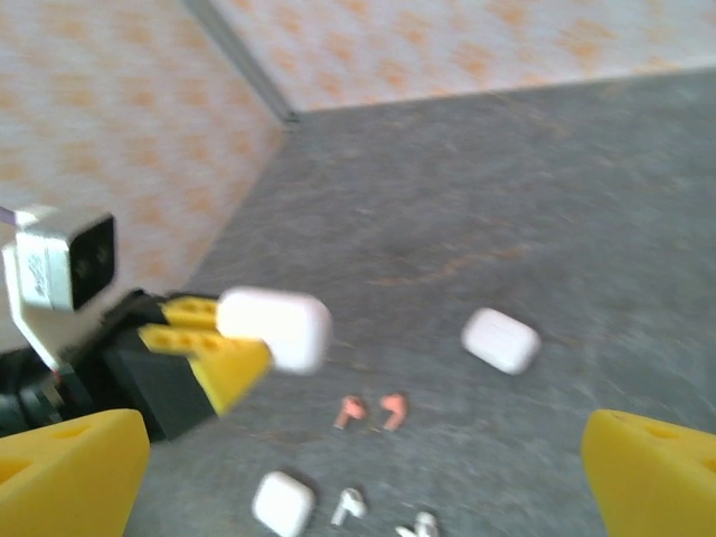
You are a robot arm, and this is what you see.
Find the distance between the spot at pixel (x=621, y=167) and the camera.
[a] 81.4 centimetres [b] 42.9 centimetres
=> b
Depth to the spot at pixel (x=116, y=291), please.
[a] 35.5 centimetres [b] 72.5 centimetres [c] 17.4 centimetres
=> b
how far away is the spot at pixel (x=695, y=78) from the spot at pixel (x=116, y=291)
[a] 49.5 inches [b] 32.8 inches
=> b
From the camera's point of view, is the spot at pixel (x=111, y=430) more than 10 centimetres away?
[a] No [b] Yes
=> a
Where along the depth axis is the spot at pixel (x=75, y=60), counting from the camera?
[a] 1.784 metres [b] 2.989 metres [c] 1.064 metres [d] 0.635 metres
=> d
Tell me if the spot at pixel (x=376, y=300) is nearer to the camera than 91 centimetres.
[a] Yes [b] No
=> a
